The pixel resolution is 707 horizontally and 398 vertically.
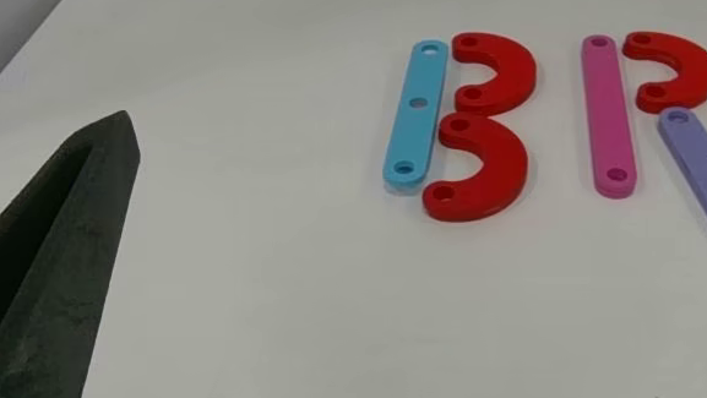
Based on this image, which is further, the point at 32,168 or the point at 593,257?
the point at 32,168

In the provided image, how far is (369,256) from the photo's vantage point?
1.097ft

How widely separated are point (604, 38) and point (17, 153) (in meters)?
0.321

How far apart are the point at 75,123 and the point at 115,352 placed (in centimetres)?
16.9

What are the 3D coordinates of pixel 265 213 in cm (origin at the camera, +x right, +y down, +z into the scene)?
(-4.0, 0.6, 36.1)

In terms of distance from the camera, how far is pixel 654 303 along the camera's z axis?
30.0 centimetres

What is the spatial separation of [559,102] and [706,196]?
0.311 feet

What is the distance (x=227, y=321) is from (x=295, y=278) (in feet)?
0.108

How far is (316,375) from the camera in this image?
293 millimetres

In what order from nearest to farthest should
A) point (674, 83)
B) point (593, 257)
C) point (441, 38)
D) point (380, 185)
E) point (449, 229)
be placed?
1. point (593, 257)
2. point (449, 229)
3. point (380, 185)
4. point (674, 83)
5. point (441, 38)

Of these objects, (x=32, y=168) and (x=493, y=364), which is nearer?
(x=493, y=364)

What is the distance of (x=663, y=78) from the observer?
408 mm

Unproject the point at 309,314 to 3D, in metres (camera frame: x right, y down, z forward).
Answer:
(-0.017, 0.045, 0.314)

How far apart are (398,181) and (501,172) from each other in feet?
0.153

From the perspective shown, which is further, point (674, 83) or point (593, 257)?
point (674, 83)

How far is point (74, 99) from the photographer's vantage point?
45.0 centimetres

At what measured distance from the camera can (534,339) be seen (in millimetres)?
293

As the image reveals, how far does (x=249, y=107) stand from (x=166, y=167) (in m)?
0.059

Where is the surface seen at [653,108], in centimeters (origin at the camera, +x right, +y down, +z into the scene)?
(14.9, -4.5, 38.5)

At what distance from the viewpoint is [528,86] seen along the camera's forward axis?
0.404 metres

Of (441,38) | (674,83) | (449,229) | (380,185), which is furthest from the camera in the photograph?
(441,38)

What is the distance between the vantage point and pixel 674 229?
327 mm

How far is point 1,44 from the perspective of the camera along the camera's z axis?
505 mm
